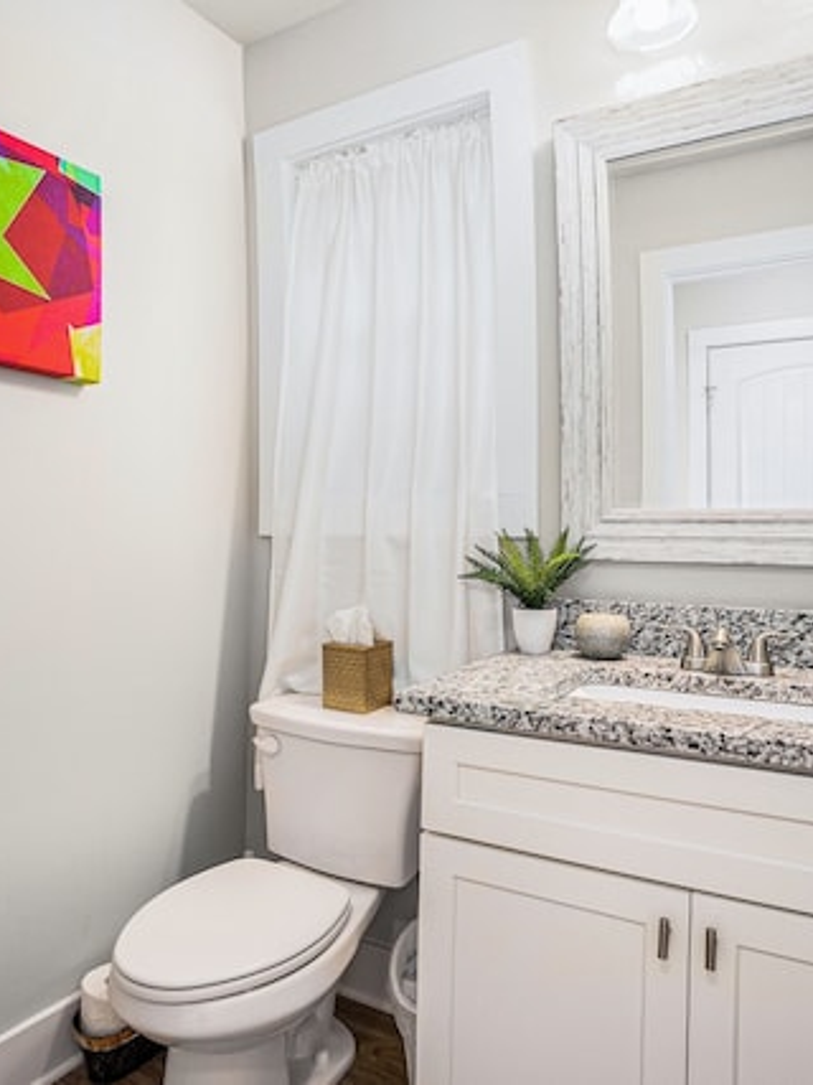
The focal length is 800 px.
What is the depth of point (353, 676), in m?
1.76
